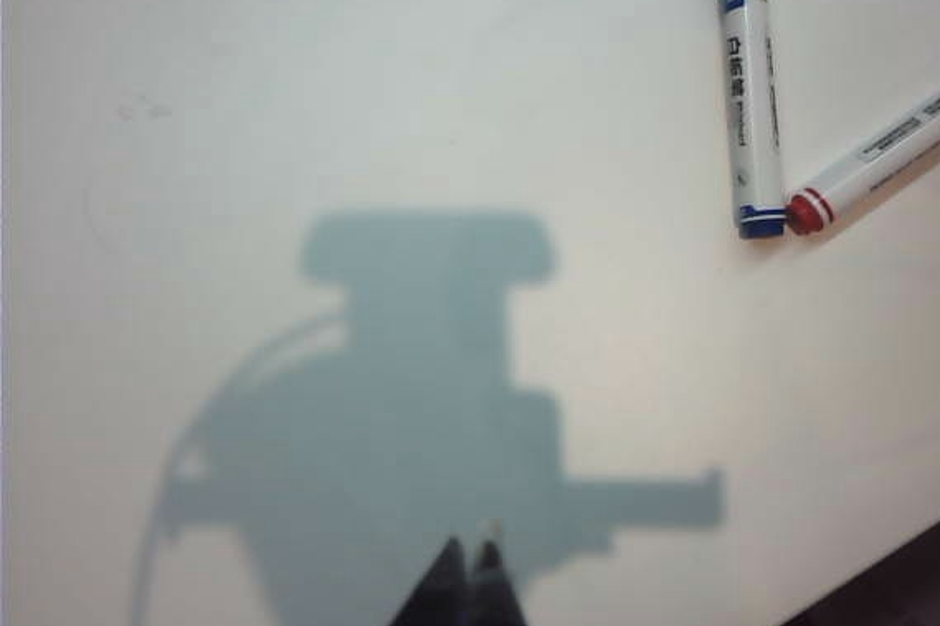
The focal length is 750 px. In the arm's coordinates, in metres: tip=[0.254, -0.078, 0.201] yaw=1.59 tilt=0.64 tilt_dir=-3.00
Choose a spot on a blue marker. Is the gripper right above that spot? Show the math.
Blue marker: at (744, 55)
Spot straight below the gripper: (558, 437)
Error right in the picture ≈ 0.064 m
Error up in the picture ≈ 0.137 m
Picture right, in the arm's axes = (cos(yaw), sin(yaw)) = (cos(1.59), sin(1.59)) = (-0.019, 1.000)
Picture up, in the arm's axes = (-sin(yaw), cos(yaw)) = (-1.000, -0.019)
Move = error right × picture right + error up × picture up = 0.064 × (-0.019, 1.000) + 0.137 × (-1.000, -0.019) = (-0.138, 0.061) m
Goal = tip + move = (0.254, -0.078) + (-0.138, 0.061) = (0.116, -0.017) m
Distance to move = √((-0.138)² + 0.061²) = 0.151 m
Lined up (within 0.02 m)? 0.151 ≥ 0.02, so no
